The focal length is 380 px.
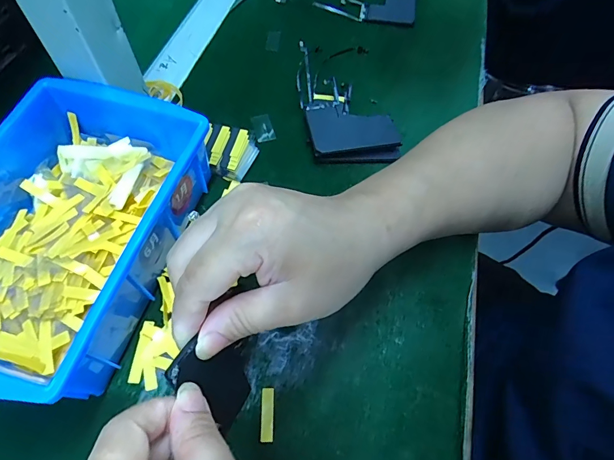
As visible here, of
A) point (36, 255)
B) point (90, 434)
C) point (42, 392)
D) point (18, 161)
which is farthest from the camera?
point (18, 161)

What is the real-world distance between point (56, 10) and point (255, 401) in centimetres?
27.3

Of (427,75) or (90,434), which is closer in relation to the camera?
(90,434)

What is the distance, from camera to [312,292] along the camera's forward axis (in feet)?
0.550

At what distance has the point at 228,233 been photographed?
0.159 m

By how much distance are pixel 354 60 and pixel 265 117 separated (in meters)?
0.133

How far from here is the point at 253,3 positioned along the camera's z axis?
463 millimetres

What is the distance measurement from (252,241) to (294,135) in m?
0.207

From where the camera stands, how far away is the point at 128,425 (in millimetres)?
146

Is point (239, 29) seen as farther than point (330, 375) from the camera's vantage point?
Yes

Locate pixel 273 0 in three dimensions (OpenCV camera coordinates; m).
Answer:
(-0.040, -0.280, 0.459)

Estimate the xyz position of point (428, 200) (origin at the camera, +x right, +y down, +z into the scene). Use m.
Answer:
(0.066, -0.016, 0.205)

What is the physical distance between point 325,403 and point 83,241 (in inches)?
7.66

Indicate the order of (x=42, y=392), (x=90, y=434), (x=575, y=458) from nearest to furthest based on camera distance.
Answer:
1. (x=42, y=392)
2. (x=575, y=458)
3. (x=90, y=434)

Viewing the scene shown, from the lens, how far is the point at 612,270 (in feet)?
0.753

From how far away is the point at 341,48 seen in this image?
40.9cm

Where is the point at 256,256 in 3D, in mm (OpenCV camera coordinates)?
(-22, 11, 160)

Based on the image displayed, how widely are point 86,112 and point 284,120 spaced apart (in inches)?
6.37

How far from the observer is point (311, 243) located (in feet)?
0.538

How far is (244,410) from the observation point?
0.767 ft

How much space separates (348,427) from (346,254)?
0.410ft

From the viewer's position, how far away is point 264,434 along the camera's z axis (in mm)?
226

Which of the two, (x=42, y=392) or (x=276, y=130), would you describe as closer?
(x=42, y=392)
